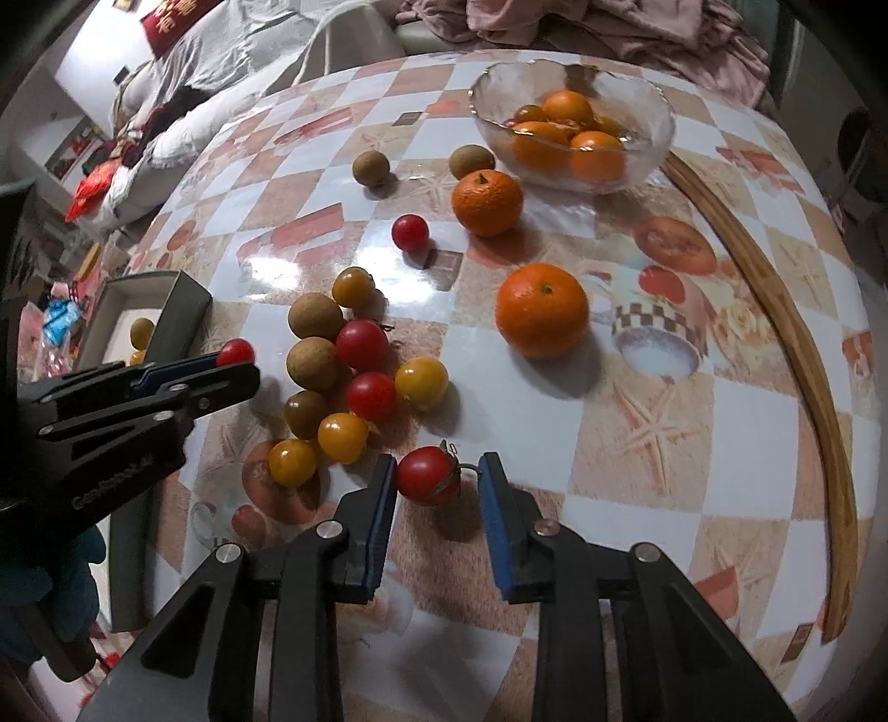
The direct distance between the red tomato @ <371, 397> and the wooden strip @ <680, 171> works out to 22.8 centimeters.
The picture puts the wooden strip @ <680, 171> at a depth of 14.5 centimeters.
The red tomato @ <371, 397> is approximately 2.1 centimeters in width.
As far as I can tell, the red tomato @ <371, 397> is 13.5 centimeters from the camera.
